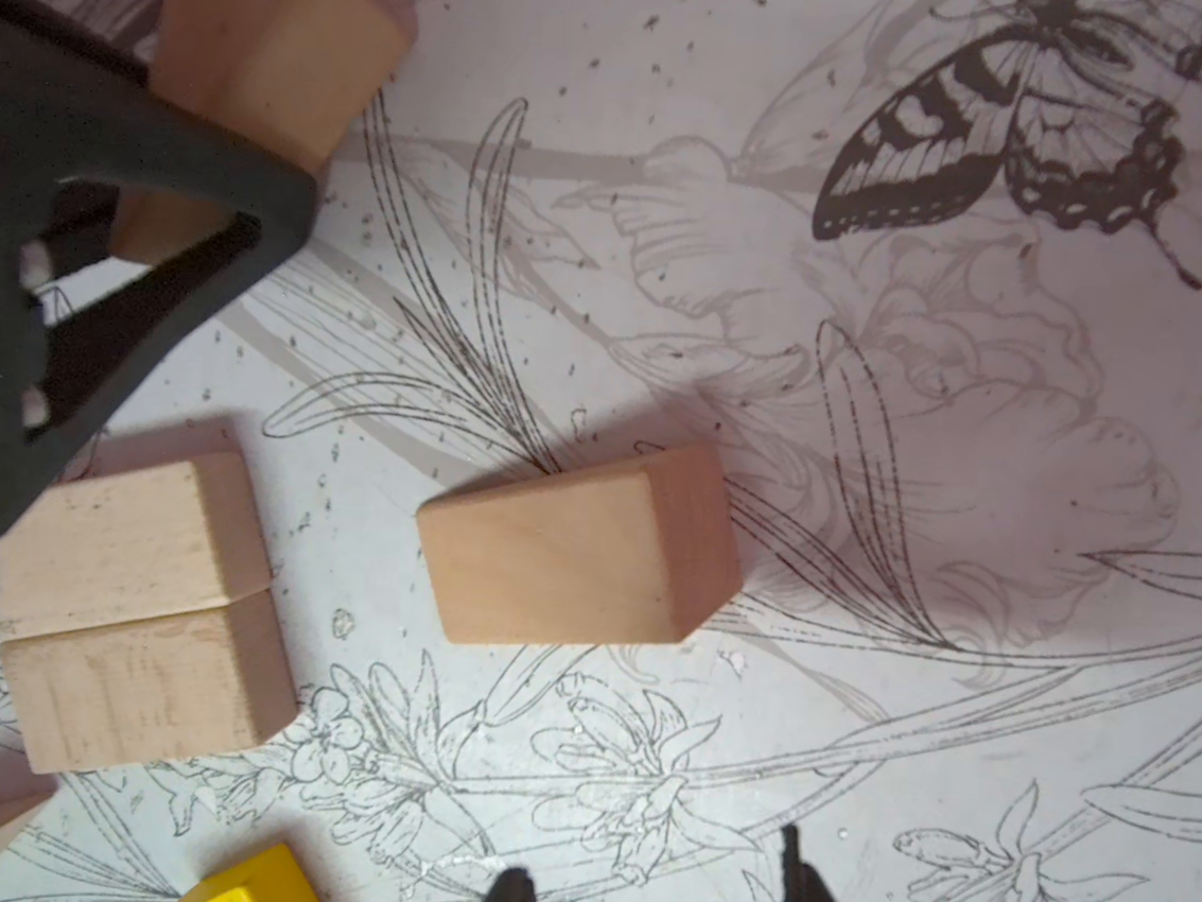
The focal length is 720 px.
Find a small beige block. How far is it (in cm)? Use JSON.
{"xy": [582, 557], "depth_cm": 13.0}
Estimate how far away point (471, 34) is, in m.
0.14
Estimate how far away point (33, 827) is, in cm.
18.4
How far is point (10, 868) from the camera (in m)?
0.19
